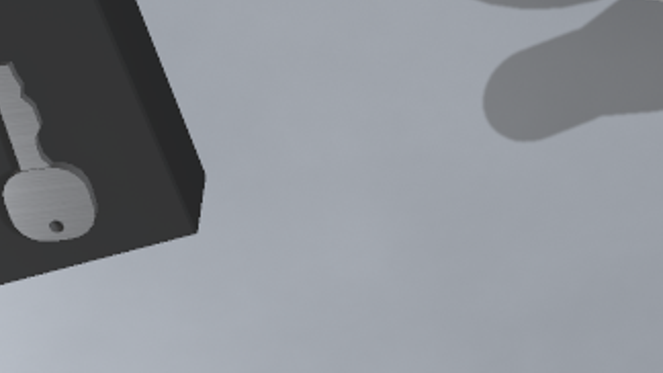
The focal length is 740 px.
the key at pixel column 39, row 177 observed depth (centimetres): 19.5
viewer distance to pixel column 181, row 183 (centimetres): 20.9
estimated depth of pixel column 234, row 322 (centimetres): 27.6
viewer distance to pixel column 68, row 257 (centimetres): 21.3
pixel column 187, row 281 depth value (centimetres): 26.5
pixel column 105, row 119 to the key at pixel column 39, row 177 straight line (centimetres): 2.4
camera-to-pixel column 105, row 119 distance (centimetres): 19.2
